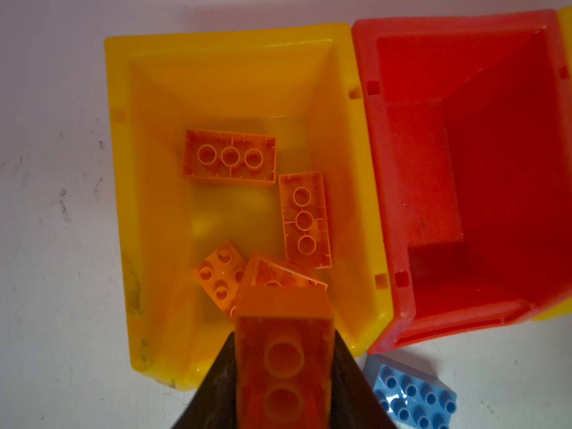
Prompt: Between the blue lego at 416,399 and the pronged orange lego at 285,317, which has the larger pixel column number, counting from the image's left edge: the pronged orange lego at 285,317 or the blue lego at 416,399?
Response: the blue lego

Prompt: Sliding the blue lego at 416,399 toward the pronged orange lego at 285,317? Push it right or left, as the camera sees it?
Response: left

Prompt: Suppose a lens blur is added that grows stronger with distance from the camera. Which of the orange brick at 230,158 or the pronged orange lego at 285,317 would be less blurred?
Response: the pronged orange lego

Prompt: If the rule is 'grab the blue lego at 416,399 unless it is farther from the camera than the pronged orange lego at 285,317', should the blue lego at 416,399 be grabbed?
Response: no

